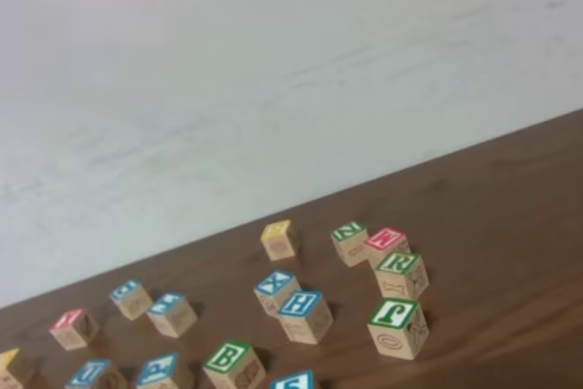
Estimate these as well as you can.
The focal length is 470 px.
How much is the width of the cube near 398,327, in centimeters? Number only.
4.2
